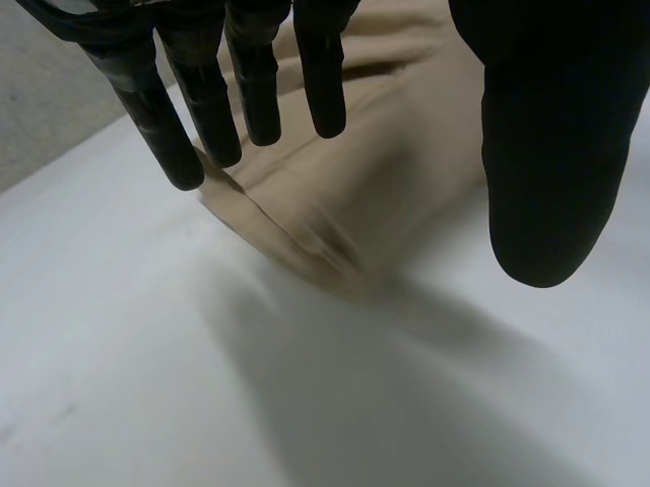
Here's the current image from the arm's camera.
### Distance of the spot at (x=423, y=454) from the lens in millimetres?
174mm

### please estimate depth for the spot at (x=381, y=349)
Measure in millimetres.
213mm

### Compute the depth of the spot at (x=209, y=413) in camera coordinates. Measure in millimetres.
216mm

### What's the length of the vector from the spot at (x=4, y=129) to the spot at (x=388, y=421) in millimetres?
710mm

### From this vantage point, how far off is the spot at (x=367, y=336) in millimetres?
221mm

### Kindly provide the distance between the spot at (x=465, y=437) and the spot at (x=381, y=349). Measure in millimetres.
58mm

